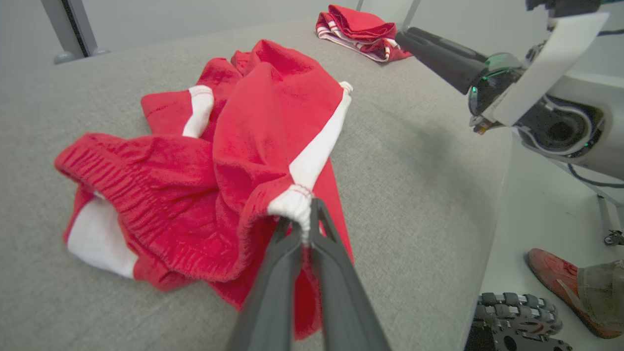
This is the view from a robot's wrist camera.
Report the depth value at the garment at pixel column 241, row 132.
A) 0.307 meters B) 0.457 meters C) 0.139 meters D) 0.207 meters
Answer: C
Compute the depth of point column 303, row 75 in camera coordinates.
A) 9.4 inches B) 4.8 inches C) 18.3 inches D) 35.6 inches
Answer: A
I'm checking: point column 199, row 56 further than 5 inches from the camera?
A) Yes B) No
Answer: A
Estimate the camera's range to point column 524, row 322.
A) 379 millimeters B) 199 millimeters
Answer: A
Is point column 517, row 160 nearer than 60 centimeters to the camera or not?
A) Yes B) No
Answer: B
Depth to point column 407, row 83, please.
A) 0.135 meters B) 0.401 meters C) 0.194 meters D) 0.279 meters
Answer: B
